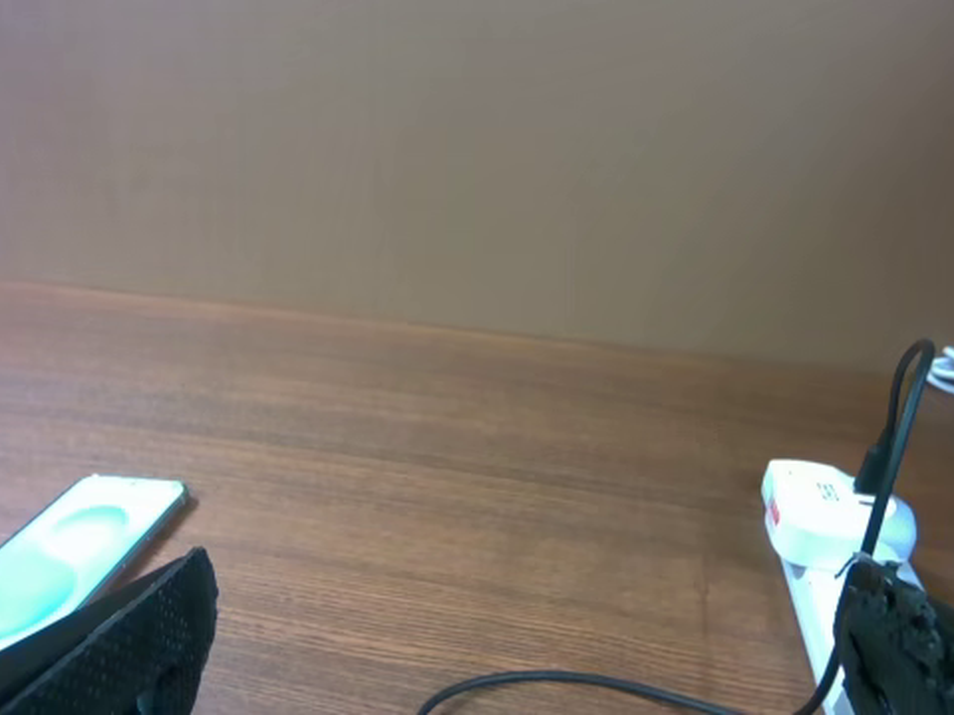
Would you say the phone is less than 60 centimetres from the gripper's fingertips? Yes
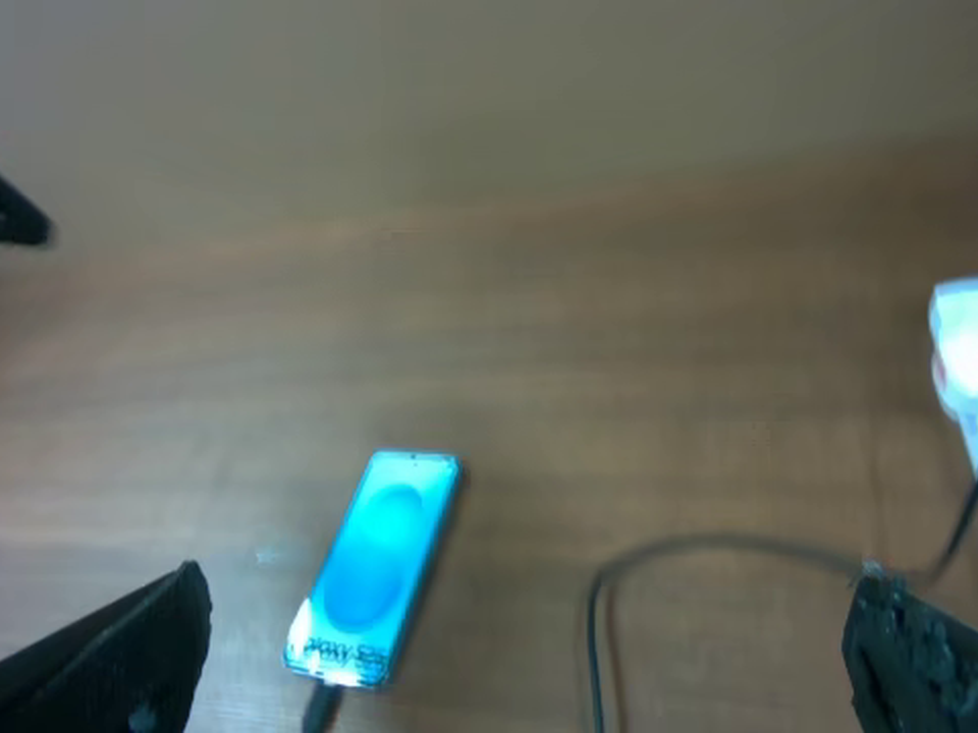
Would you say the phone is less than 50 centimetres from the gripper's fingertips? Yes
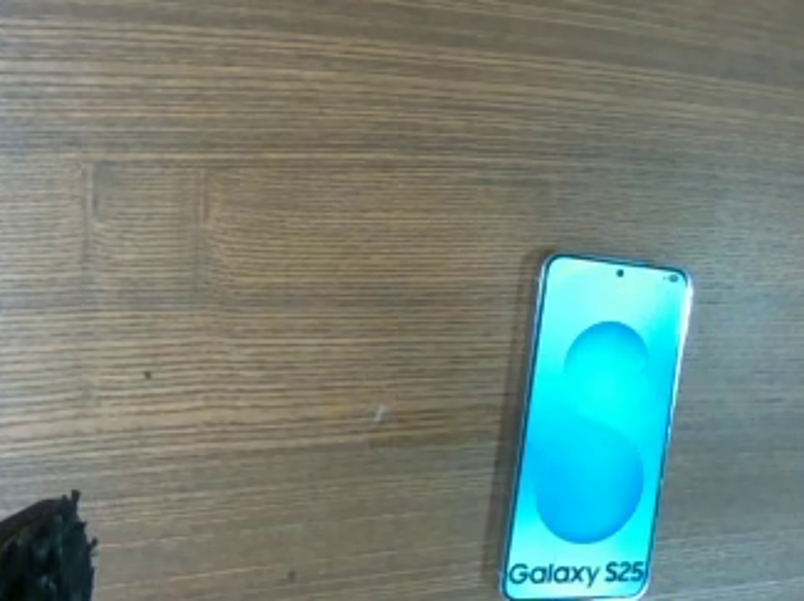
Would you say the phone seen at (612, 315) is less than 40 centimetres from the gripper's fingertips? Yes
